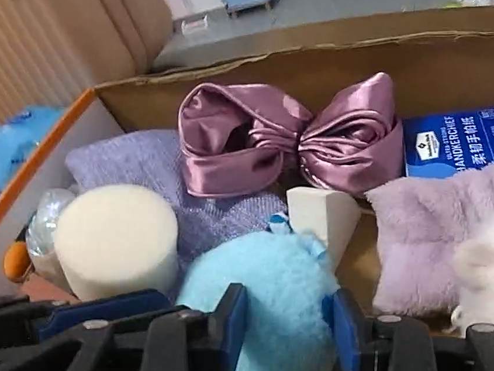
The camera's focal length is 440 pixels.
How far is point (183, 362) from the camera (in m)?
0.08
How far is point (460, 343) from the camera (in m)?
0.09
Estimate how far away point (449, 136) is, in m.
0.20
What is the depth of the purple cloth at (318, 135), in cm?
20.8
